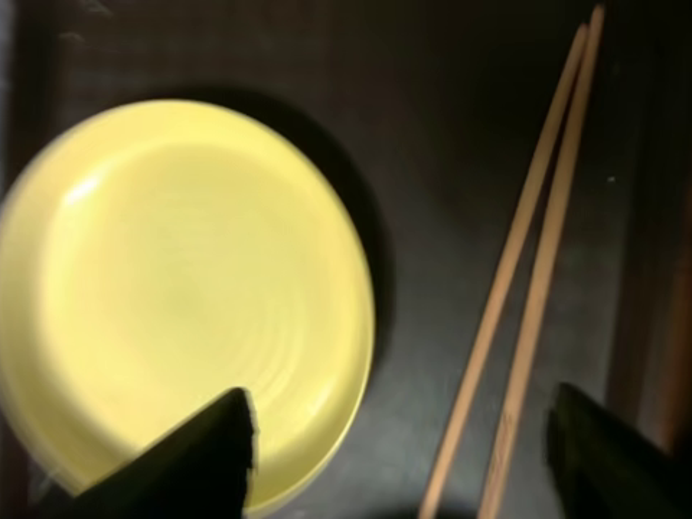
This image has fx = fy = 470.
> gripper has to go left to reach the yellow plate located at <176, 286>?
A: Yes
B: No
A
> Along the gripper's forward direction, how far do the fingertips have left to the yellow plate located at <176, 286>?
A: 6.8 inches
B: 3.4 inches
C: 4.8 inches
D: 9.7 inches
C
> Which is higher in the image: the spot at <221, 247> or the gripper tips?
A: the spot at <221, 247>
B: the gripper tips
A
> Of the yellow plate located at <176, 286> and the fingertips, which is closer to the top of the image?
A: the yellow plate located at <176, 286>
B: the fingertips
A
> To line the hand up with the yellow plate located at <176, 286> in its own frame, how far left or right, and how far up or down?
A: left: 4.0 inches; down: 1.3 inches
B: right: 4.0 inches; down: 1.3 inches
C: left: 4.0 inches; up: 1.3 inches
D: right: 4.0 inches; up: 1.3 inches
A
